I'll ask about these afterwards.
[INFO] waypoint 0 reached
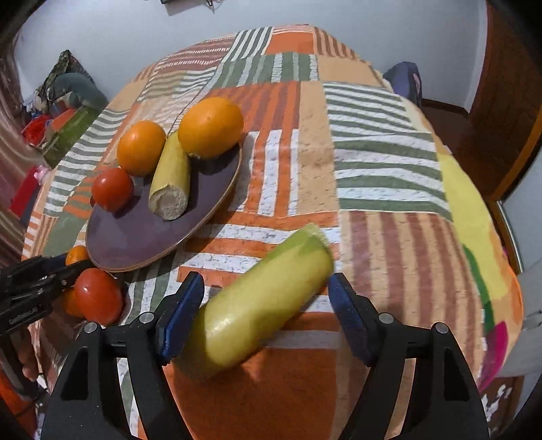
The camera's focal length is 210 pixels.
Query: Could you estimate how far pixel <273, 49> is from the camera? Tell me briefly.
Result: Roughly 35.7 cm.
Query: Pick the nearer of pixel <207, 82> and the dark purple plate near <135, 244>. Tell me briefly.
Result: Closer: the dark purple plate near <135, 244>
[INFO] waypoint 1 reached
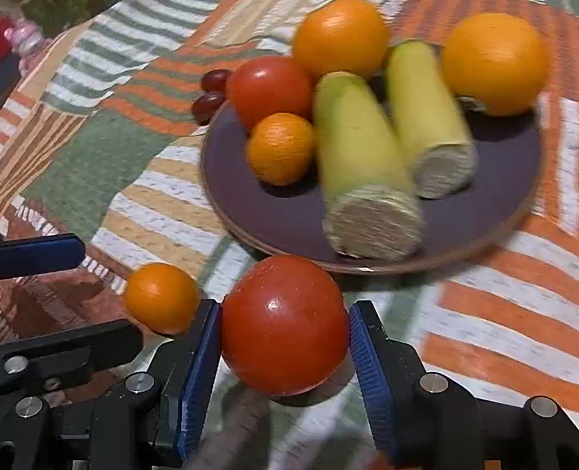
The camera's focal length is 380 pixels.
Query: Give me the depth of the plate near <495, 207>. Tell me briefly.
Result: Looks like 14.9 cm.
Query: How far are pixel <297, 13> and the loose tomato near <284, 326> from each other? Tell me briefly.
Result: The distance is about 30.0 cm.
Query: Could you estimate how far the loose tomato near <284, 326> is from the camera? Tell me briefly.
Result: Approximately 10.6 cm.
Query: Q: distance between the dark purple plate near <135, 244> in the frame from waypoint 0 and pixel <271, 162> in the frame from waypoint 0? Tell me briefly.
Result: roughly 14.7 cm
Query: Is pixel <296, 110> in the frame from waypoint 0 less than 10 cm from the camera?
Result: no
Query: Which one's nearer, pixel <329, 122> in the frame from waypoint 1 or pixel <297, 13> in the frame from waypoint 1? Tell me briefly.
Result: pixel <329, 122> in the frame from waypoint 1
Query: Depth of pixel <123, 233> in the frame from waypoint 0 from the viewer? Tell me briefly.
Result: Its depth is about 17.5 cm.
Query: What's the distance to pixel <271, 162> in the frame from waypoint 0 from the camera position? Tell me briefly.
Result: Estimated at 19.1 cm.
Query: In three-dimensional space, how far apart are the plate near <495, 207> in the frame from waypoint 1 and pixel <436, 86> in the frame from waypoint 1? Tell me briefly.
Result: My estimate is 6.9 cm.
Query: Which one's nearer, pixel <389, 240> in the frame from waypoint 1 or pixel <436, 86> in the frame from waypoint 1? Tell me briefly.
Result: Pretty sure it's pixel <389, 240> in the frame from waypoint 1.
